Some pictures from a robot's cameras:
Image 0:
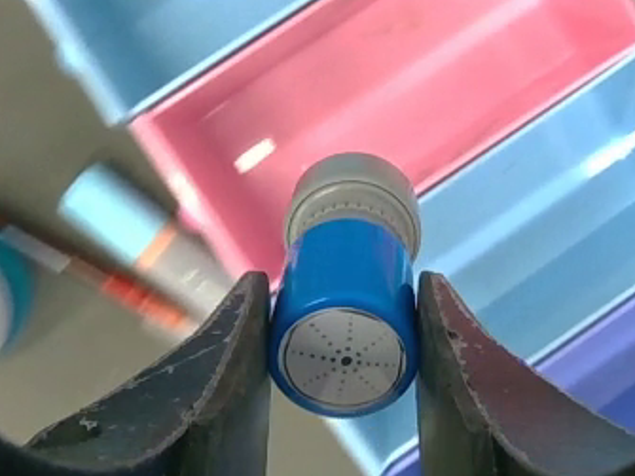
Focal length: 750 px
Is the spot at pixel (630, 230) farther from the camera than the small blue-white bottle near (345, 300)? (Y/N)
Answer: Y
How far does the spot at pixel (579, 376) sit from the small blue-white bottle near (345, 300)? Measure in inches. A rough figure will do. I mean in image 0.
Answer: 10 inches
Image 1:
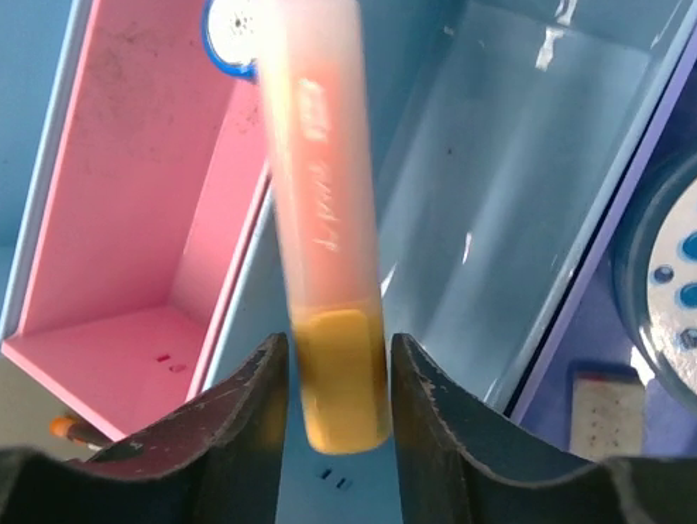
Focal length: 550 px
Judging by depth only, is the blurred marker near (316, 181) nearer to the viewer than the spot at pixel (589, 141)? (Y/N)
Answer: Y
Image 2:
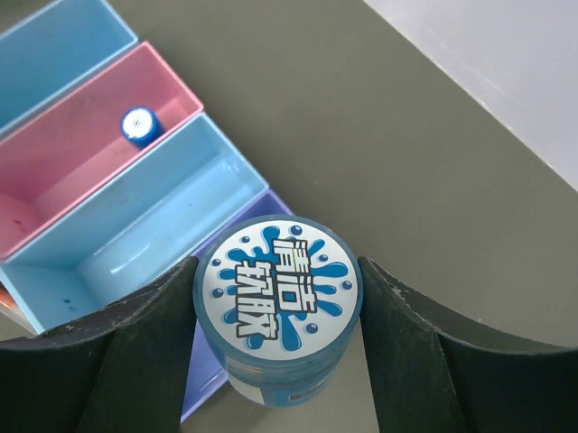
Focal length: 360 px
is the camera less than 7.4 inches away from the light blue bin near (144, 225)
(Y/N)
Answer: N
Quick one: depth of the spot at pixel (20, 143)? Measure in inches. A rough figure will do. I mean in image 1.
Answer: 9 inches
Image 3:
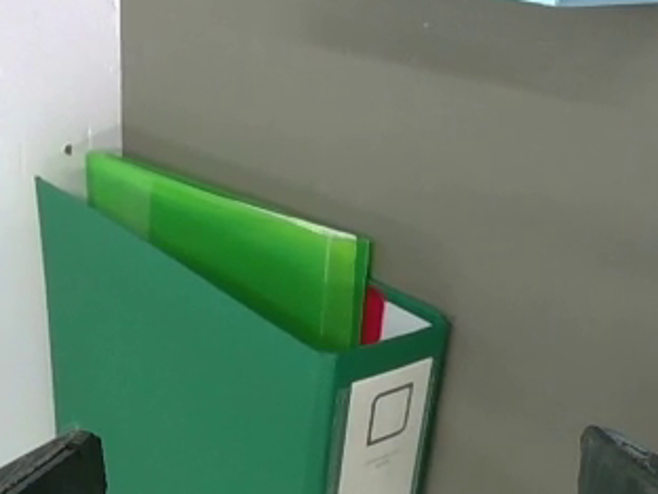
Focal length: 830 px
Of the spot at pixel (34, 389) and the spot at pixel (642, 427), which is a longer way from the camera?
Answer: The spot at pixel (34, 389)
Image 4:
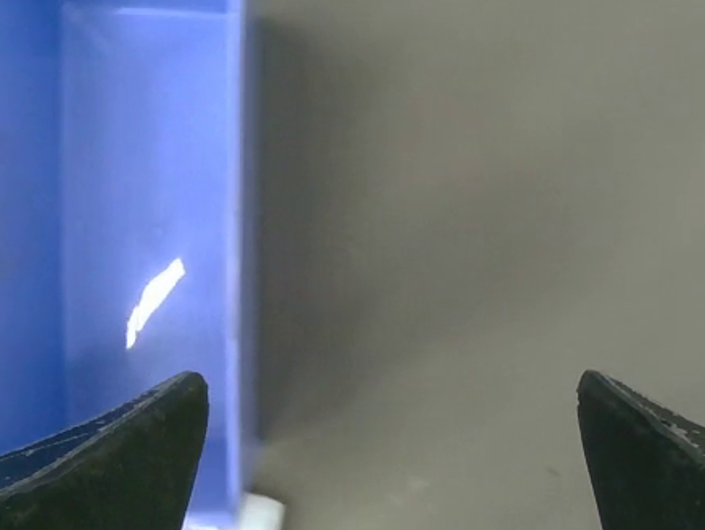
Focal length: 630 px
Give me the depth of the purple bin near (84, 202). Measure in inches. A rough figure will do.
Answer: 9 inches
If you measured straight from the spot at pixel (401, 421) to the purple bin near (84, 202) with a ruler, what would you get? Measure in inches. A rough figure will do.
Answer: 6 inches
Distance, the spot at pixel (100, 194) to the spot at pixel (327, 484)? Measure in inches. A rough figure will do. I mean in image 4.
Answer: 5 inches
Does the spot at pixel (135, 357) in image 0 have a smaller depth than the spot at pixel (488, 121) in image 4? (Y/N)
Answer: N
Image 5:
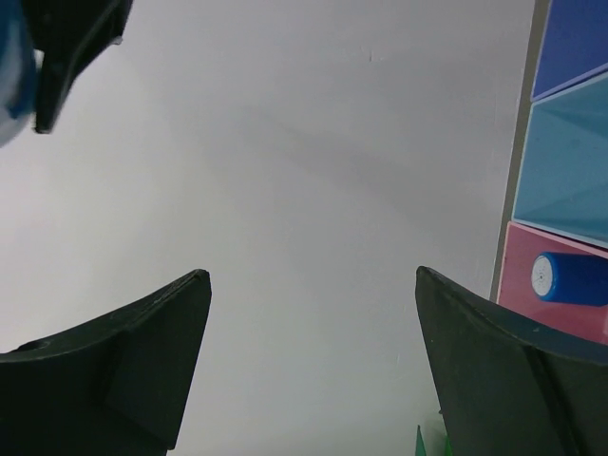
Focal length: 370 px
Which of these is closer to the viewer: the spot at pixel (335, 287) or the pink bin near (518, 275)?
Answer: The pink bin near (518, 275)
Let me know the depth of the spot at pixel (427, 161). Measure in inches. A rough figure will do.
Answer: 17 inches
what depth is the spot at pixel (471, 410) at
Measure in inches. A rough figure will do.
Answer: 4 inches
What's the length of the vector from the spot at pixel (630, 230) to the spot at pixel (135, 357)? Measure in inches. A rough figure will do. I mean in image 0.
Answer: 9 inches
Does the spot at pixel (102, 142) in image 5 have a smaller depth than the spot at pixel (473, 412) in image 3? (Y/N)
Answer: N
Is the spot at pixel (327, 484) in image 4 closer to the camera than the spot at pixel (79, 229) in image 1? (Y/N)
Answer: N
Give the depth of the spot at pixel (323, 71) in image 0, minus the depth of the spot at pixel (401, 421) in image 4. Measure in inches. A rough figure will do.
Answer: 3 inches
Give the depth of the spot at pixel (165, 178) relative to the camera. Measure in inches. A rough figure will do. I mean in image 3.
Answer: 20 inches
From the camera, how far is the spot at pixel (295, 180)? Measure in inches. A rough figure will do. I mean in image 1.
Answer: 5 inches
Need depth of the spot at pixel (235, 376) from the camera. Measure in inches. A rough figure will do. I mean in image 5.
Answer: 20 inches
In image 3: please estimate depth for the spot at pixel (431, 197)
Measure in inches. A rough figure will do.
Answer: 14 inches
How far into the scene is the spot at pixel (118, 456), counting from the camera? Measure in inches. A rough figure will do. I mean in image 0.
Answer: 3 inches
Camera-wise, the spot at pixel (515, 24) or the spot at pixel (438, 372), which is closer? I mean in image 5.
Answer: The spot at pixel (438, 372)
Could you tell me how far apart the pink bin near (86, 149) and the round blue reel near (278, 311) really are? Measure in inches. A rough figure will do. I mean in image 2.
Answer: 10 inches
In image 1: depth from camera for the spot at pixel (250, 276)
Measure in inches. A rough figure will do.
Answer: 6 inches
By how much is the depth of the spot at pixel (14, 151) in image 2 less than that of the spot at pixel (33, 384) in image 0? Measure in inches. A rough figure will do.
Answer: 3 inches
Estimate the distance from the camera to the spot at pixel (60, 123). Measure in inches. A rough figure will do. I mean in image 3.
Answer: 21 inches
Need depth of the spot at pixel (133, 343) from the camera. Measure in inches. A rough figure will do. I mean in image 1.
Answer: 8 inches
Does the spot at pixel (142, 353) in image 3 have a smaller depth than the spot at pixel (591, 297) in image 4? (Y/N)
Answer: N
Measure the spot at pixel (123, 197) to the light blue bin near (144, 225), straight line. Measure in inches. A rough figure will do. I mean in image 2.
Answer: 2 inches
